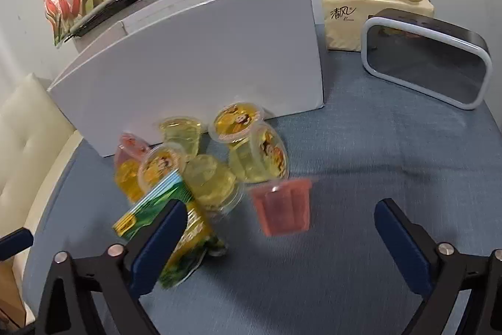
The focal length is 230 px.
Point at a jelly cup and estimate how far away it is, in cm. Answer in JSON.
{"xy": [282, 203], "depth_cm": 12.4}
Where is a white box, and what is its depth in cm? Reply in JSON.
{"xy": [212, 44], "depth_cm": 15.2}
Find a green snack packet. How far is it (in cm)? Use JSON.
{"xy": [199, 241], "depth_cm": 12.3}
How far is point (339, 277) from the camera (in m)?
0.11
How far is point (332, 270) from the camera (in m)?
0.12
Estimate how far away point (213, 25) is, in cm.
14.2
